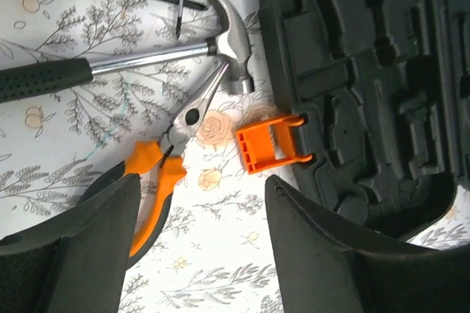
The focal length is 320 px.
Operator: How far the fingers are from the black case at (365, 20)? In centimetres, please.
Robot: 17.9 centimetres.
